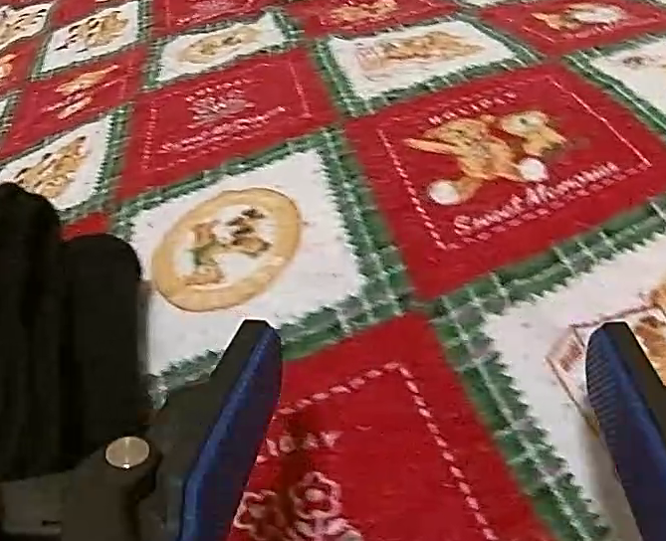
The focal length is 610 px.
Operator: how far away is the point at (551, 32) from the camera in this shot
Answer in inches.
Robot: Around 10.1 inches
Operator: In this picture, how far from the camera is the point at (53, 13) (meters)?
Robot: Around 0.455 meters
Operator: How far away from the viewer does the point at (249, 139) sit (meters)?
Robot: Around 0.236 meters
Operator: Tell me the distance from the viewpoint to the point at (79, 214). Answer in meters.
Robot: Around 0.231 meters
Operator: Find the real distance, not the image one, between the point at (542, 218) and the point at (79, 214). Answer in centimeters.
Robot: Around 17.4 centimeters
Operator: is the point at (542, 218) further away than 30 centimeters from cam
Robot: No
